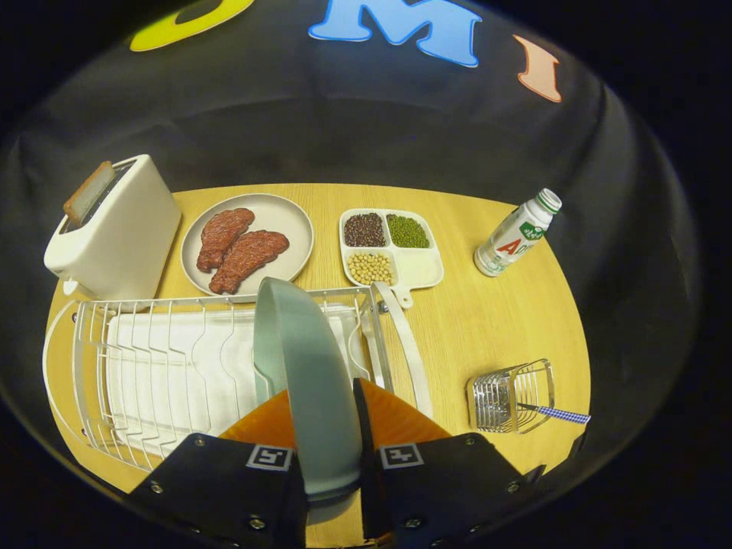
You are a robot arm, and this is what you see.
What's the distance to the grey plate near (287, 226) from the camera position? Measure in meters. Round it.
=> approx. 0.37m
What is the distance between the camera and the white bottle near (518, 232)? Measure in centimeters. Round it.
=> approx. 31cm
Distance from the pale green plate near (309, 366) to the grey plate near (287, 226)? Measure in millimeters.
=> approx. 328mm
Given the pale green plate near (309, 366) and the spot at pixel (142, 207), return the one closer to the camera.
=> the pale green plate near (309, 366)
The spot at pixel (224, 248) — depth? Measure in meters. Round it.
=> approx. 0.31m
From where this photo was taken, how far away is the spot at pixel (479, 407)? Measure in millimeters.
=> approx. 252mm
